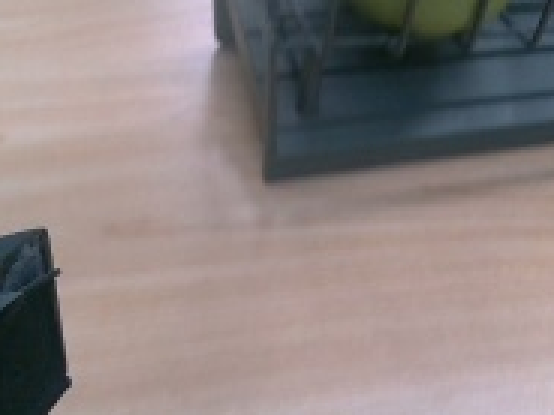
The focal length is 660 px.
Which of pixel (67, 290) or pixel (353, 139) is the shorter distance from the camera? Tell me briefly. Answer: In the comparison between pixel (67, 290) and pixel (353, 139), the closer to the camera is pixel (67, 290).
What is the depth value of pixel (251, 257) (centimetres)? Tell me briefly. Answer: Pixel (251, 257) has a depth from the camera of 22.3 cm.
distance camera pixel (130, 356)
In centimetres, please. Tell me briefly. Answer: Along the camera's viewing axis, pixel (130, 356) is 19.5 cm out.
Estimate how far from the lens pixel (103, 317) is. In centimetres, please. Tell me briefly. Answer: Measured from the camera, pixel (103, 317) is 20.4 cm away.
How far is it from pixel (130, 356) over to pixel (67, 290) (centimetres)? Tell me briefly. Answer: The 3D distance between pixel (130, 356) and pixel (67, 290) comes to 3.3 cm.
what depth is pixel (230, 239) at
In centimetres, please. Tell me briefly. Answer: Pixel (230, 239) has a depth from the camera of 22.8 cm.
What's the camera's distance to pixel (152, 16) (centimetres)? Tell me briefly. Answer: The camera sees pixel (152, 16) at a depth of 32.4 cm.
